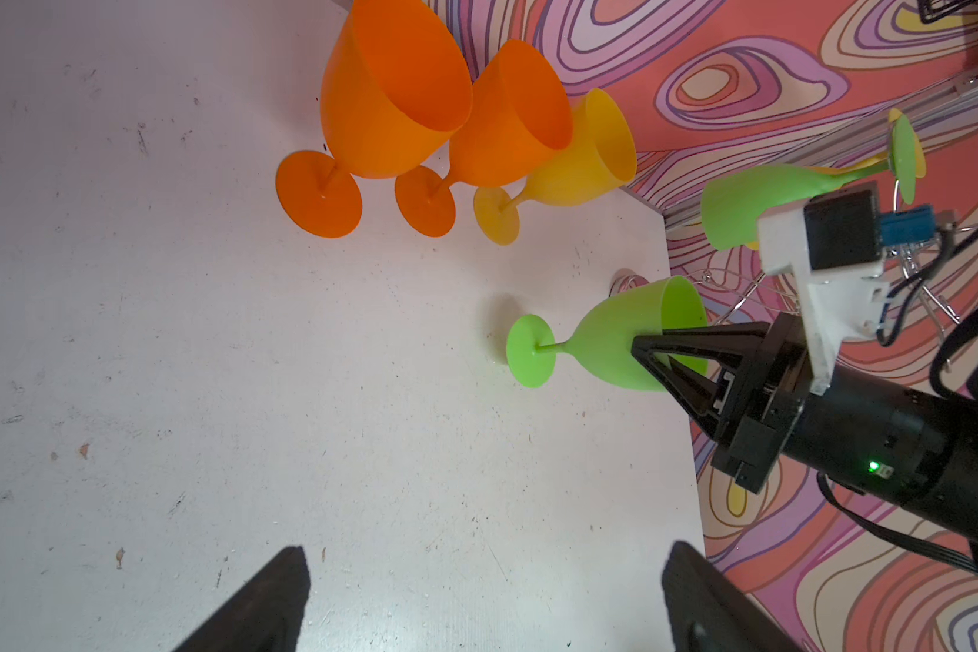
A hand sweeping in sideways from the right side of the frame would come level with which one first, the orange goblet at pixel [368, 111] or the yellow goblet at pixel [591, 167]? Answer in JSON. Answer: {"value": "the yellow goblet"}
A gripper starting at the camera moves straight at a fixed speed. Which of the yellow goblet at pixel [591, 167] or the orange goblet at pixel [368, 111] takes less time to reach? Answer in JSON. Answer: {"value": "the orange goblet"}
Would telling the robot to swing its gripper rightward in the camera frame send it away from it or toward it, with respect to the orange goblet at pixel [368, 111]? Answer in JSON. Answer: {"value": "away from it"}
